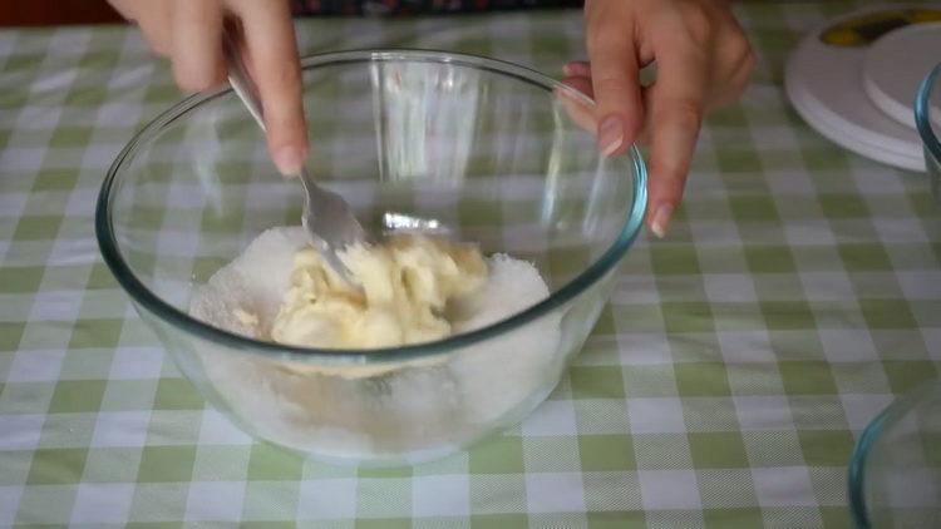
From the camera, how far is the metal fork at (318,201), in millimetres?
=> 698 mm
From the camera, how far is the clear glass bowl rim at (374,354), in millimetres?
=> 560 mm
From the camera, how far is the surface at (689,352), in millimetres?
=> 699 mm
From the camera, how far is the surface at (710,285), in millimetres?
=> 735 mm
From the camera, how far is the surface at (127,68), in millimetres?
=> 879 mm
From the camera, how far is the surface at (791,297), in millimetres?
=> 726 mm
